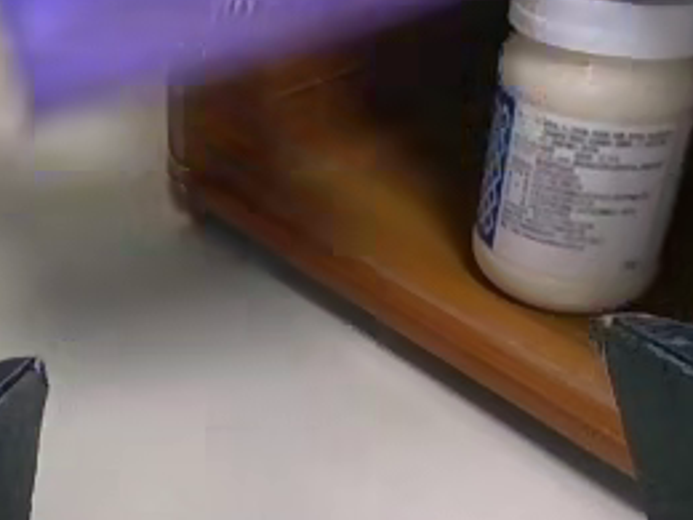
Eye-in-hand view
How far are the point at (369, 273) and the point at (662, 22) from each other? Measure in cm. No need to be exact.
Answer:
About 10 cm, straight-line.
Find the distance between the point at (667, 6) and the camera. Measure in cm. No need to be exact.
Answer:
Close to 23 cm.
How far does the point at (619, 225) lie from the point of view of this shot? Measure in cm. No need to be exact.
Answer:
It's about 25 cm away.
